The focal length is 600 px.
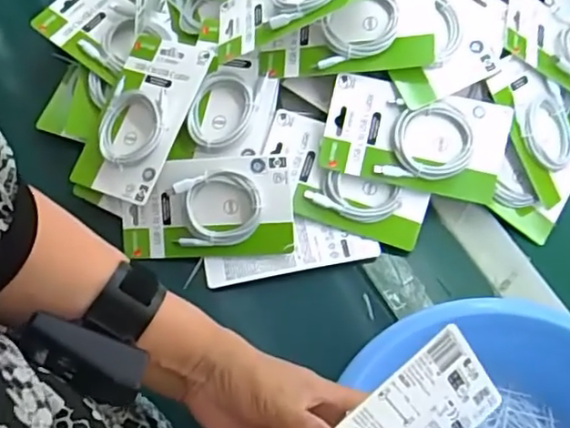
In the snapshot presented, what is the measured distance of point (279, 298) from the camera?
2.065 ft

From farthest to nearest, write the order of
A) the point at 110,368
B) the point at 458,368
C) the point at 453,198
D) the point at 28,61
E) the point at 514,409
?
the point at 28,61, the point at 453,198, the point at 514,409, the point at 458,368, the point at 110,368

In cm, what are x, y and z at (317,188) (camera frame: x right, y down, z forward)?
(3.4, -2.6, 63.4)

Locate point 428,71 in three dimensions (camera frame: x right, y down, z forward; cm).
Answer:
(14.6, -14.6, 61.2)

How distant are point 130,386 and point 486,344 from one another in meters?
0.32

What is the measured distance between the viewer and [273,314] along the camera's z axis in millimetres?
621

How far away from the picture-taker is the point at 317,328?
0.61m

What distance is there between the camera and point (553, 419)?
0.57m

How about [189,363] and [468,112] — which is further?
[468,112]

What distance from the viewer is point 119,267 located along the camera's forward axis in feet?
1.25

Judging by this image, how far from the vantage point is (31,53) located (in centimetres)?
73.6

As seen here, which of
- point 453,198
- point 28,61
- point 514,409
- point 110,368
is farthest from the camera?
point 28,61

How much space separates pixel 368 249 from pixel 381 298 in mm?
53

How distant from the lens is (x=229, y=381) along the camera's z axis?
372 mm

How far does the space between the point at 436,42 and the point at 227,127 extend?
232 millimetres

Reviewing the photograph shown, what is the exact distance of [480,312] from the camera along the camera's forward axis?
0.50m

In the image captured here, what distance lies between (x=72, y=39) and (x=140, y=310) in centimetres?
42.6

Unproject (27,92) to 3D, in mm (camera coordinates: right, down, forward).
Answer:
(-311, -147, 723)

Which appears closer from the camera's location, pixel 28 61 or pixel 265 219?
pixel 265 219

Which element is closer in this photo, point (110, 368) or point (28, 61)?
point (110, 368)

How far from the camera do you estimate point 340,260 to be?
626 mm

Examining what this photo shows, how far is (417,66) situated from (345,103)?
0.08 metres

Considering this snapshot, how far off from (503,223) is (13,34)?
630 millimetres
